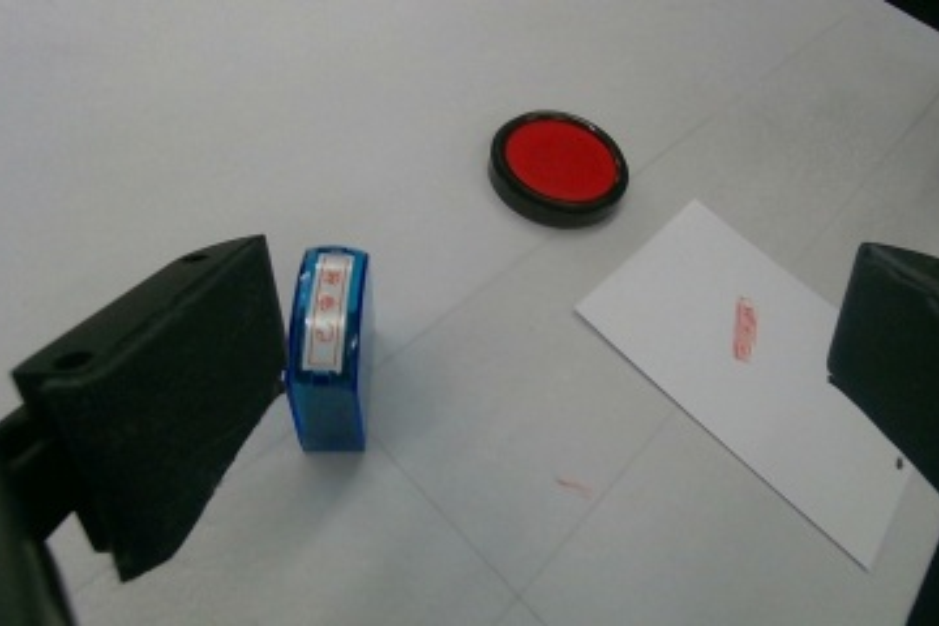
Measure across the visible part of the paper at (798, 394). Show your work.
Physical size ≈ 14.7 cm
Edges: (639, 252), (902, 486)
Size in the image = √((902 - 639)² + (486 - 252)²) = 352 px
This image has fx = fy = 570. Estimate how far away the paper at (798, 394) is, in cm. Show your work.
Distance from the camera = focal length × physical size / size in the image = 570 × 14.7 / 352 = 23.8 cm
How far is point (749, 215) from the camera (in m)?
0.299
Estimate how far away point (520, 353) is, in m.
0.227
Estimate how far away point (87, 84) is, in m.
0.256
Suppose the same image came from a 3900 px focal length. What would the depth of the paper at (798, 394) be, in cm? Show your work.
Distance from the camera = focal length × physical size / size in the image = 3900 × 14.7 / 352 = 162.9 cm
